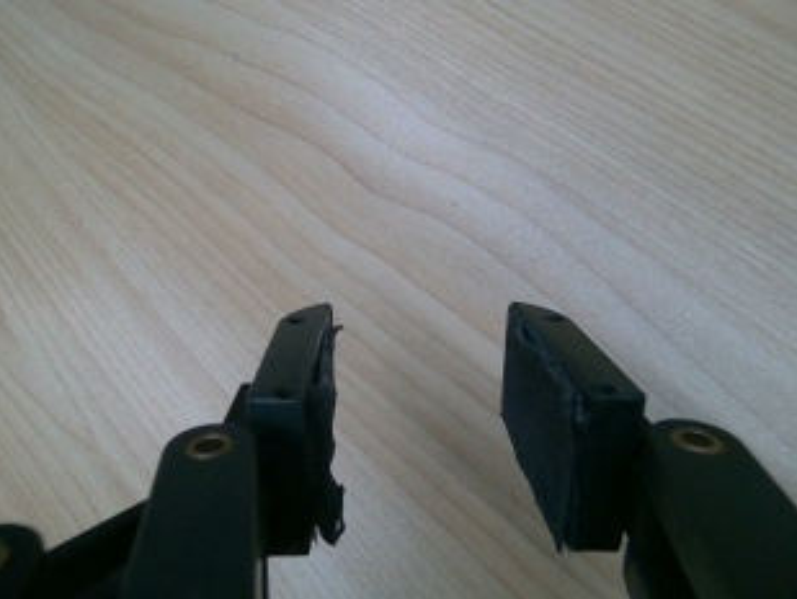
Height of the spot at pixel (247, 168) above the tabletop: 0.00 m
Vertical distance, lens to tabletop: 0.15 m
